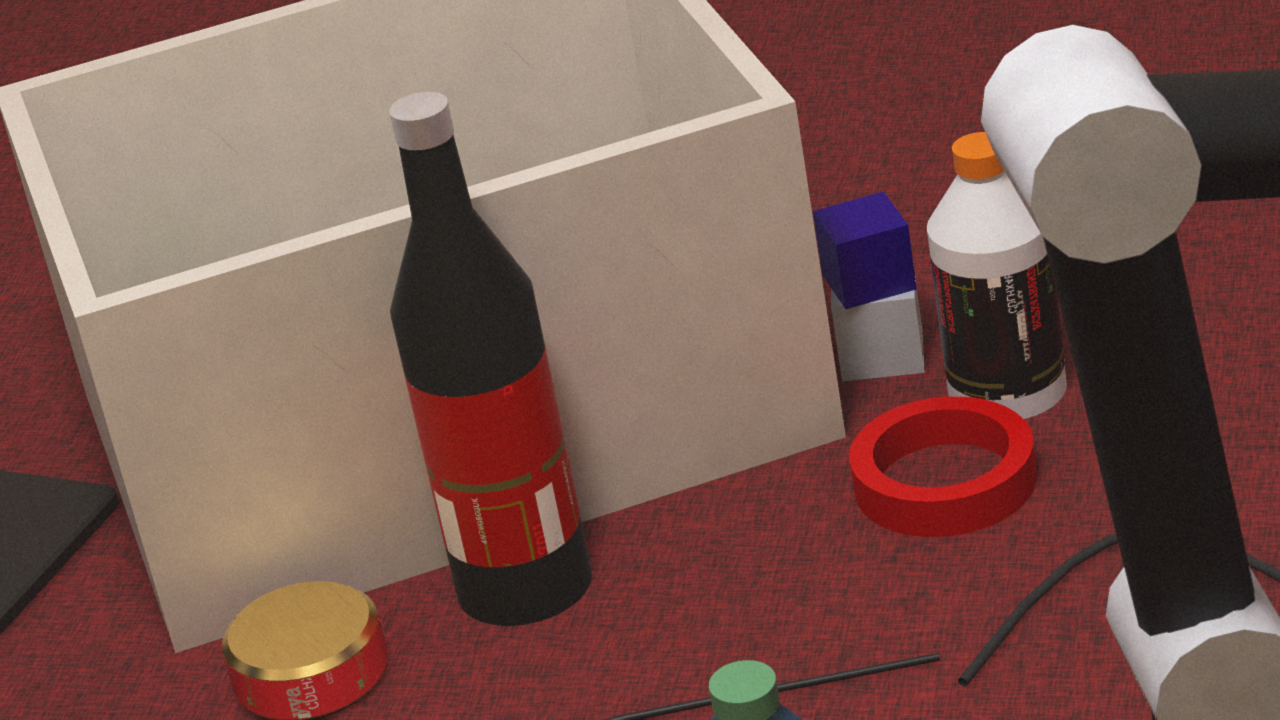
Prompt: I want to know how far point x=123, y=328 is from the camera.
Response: 1.64 metres

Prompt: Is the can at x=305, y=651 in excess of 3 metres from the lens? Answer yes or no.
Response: no

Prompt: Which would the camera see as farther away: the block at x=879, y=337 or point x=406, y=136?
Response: the block at x=879, y=337

